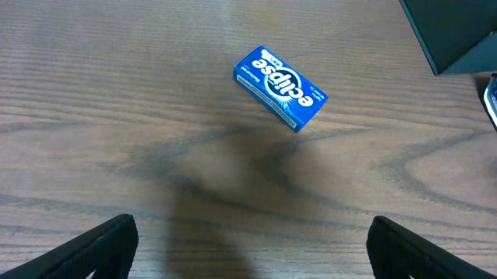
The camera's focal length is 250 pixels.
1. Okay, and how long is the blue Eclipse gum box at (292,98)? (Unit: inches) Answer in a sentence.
A ruler laid along the blue Eclipse gum box at (292,98) would read about 3.0 in.
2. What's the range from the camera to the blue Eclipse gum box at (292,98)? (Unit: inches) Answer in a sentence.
The estimated depth of the blue Eclipse gum box at (292,98) from the camera is 8.1 in.
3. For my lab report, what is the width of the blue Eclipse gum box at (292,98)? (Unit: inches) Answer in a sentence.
The breadth of the blue Eclipse gum box at (292,98) is about 1.5 in.
